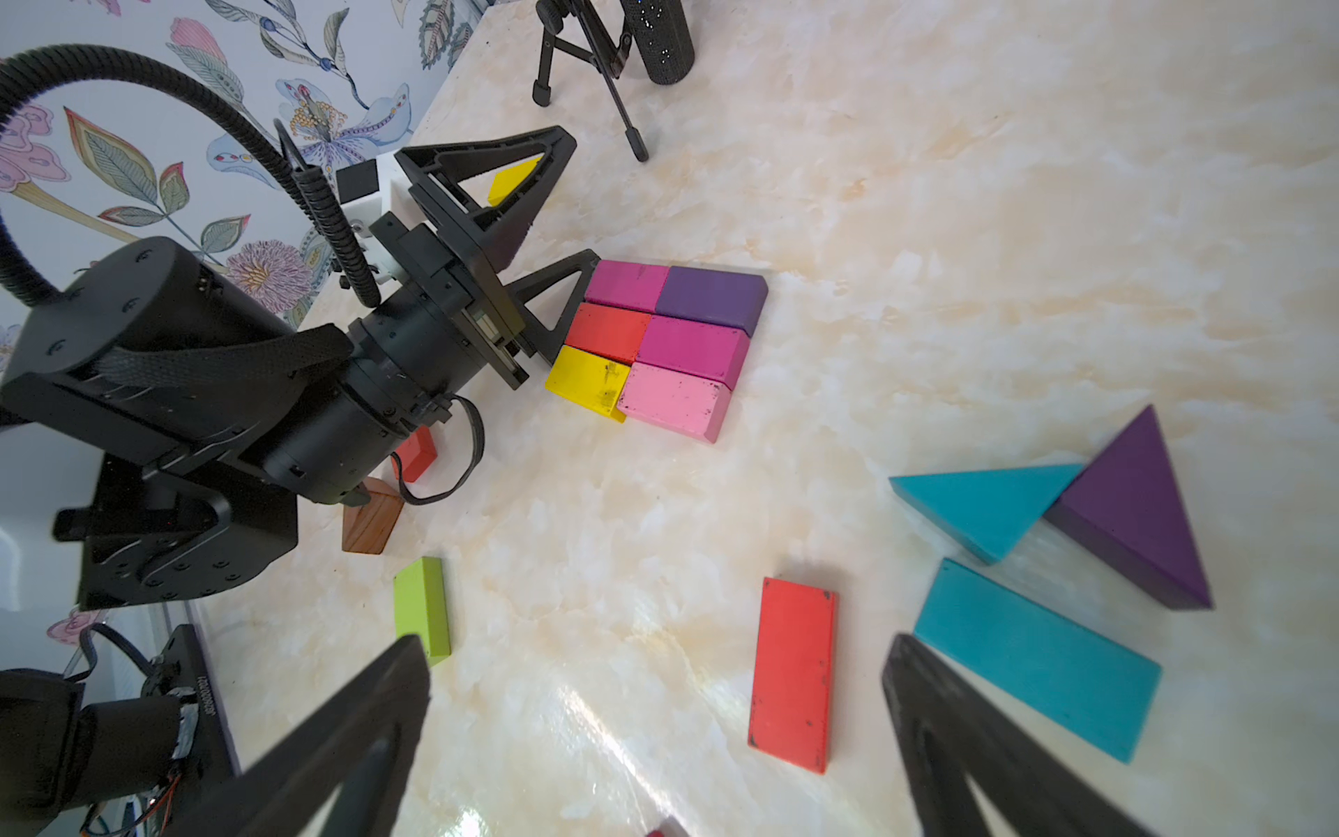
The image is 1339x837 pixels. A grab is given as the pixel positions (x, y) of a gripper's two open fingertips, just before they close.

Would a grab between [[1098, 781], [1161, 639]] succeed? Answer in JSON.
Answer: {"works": true}

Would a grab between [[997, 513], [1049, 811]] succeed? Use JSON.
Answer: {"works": false, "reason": "blocked"}

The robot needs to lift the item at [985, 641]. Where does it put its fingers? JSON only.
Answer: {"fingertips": [[900, 603], [1179, 707]]}

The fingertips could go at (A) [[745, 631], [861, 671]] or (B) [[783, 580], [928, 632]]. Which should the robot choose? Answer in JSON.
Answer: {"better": "A", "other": "finger_hits_object"}

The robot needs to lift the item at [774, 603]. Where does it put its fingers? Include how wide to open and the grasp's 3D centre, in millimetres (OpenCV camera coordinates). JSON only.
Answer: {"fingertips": [[739, 648], [865, 685]], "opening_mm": 52, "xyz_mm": [61, 104, 197]}

